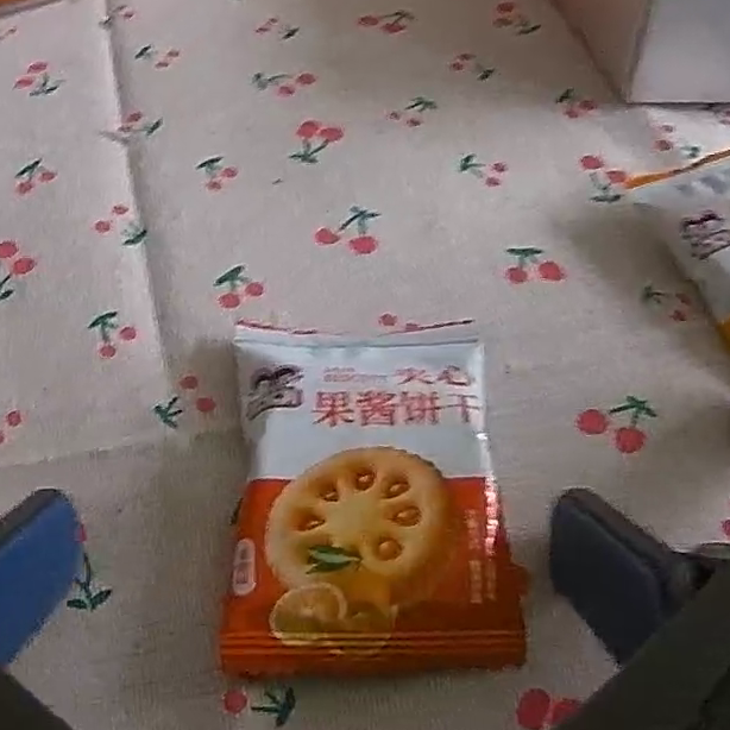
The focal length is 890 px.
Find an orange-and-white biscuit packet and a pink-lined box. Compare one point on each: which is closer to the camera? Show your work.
Orange-and-white biscuit packet: at (369, 529), depth ≈ 14.4 cm
Pink-lined box: at (673, 31), depth ≈ 21.8 cm
Compare the depths: 14.4 < 21.8
Closer to the camera: orange-and-white biscuit packet
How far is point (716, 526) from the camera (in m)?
0.154
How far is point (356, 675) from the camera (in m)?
0.135
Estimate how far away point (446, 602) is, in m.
0.136
